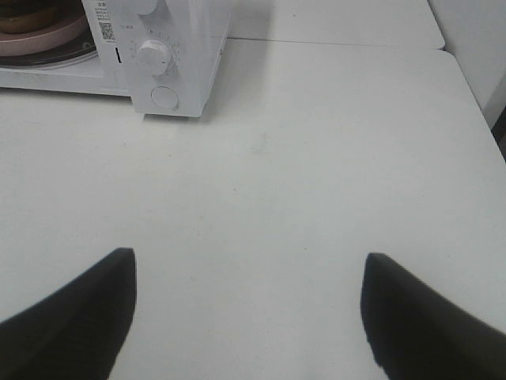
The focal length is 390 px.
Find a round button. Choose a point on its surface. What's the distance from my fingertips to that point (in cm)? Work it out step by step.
Where the fingertips would meet: at (253, 277), depth ≈ 12.0 cm
Round button: at (164, 96), depth ≈ 51.1 cm
Forward = object depth - fingertip depth = 51.1 - 12.0 = 39.1 cm
Right of the fingertips ≈ -11.5 cm
Down from the fingertips ≈ -13.2 cm
Straight-line distance = √(forward² + right² + down²) = √(39.1² + (-11.5)² + (-13.2)²) = 42.8 cm
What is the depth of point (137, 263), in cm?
39.4
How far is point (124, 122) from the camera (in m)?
0.542
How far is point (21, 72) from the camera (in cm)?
54.4
